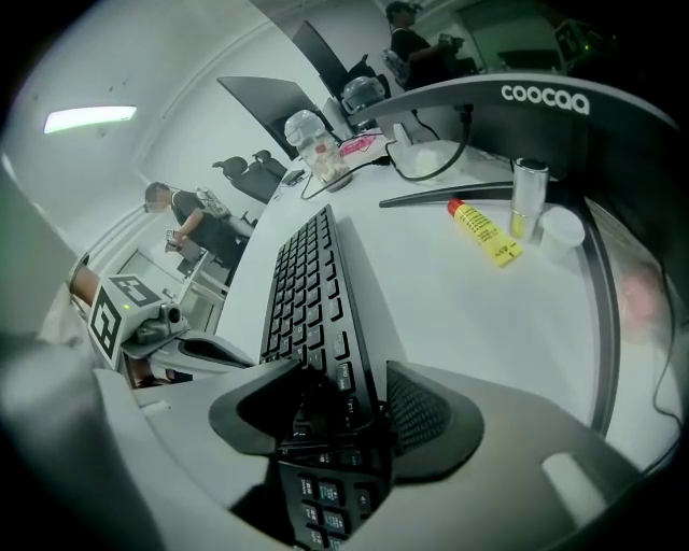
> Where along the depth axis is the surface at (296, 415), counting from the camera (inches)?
3.9 in, roughly.
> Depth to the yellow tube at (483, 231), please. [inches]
Estimated at 4.2 in.
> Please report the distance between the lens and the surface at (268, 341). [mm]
Roughly 150 mm.
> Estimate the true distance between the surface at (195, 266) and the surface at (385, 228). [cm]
My estimate is 308.2 cm.
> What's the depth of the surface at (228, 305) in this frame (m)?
0.336 m, roughly.
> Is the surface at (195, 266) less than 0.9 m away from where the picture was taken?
Nope.
